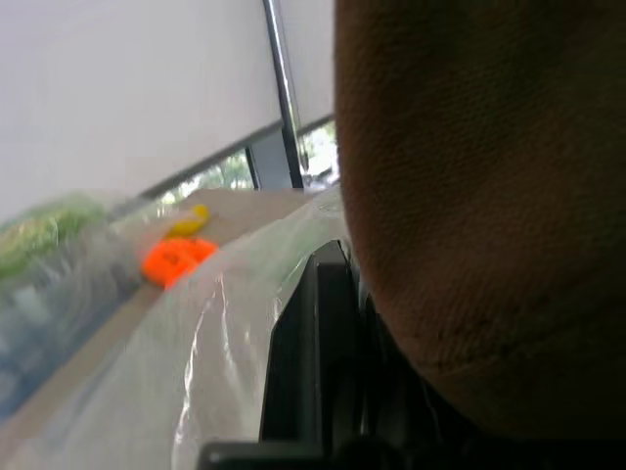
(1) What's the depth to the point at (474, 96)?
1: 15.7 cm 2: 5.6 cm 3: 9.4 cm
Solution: 2
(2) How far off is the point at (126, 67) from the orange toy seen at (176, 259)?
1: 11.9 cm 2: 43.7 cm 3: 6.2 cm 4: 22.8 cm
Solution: 2
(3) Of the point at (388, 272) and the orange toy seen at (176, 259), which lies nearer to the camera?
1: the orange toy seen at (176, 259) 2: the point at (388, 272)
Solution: 2
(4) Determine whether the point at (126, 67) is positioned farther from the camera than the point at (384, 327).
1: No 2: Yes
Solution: 2
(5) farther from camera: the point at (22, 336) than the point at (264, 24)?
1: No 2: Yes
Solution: 1
